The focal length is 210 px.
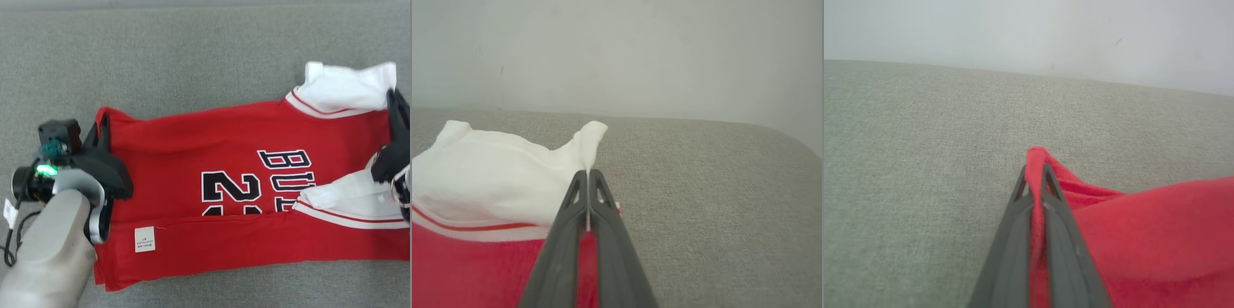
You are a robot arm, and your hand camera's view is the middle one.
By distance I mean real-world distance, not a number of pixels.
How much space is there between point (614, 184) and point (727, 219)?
9.7 cm

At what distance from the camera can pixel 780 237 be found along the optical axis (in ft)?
0.585

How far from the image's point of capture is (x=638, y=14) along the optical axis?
34.1 centimetres

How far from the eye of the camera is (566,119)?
0.273 metres

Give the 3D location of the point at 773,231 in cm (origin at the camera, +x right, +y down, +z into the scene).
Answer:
(12.7, 6.4, 18.0)

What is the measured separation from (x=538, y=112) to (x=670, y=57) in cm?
26.3

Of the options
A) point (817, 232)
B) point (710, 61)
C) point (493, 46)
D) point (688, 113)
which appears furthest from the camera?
point (688, 113)

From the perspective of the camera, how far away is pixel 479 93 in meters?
0.401

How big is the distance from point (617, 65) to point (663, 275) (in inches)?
13.93

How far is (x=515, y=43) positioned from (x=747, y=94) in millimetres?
468

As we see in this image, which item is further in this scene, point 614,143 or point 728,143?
point 728,143

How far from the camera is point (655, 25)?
35.4 cm

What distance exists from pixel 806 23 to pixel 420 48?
26.98 inches

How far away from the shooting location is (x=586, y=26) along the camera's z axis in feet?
1.128

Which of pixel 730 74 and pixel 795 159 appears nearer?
pixel 795 159

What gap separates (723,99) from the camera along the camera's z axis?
0.462 meters

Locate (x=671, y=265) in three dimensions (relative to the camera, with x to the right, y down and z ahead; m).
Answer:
(0.036, 0.075, 0.144)

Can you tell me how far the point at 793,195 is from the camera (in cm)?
22.0

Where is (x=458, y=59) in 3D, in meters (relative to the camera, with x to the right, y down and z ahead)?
(-0.294, -0.176, 0.353)

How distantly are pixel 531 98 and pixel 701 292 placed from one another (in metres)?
0.417

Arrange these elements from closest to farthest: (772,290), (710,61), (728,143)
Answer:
(772,290) → (728,143) → (710,61)

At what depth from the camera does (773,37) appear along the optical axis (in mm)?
386

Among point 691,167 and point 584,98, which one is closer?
point 691,167
